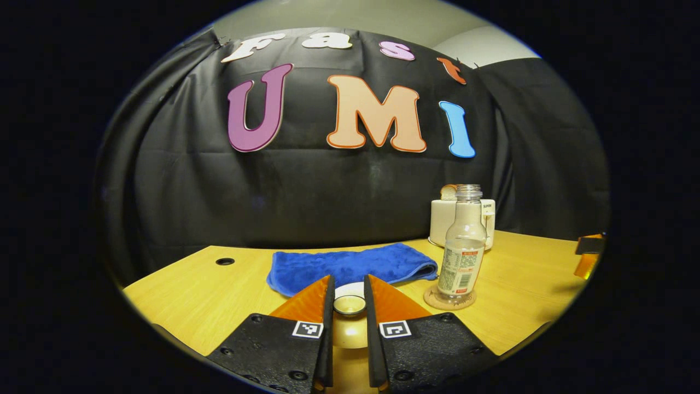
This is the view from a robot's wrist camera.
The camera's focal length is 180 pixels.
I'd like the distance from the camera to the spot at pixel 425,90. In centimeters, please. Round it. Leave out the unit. 54
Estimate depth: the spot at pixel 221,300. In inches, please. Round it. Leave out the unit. 7
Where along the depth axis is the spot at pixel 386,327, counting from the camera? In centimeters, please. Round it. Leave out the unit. 6
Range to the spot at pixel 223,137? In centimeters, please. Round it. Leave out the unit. 41
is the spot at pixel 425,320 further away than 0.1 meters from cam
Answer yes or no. no
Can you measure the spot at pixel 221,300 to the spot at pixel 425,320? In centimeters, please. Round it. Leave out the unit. 29
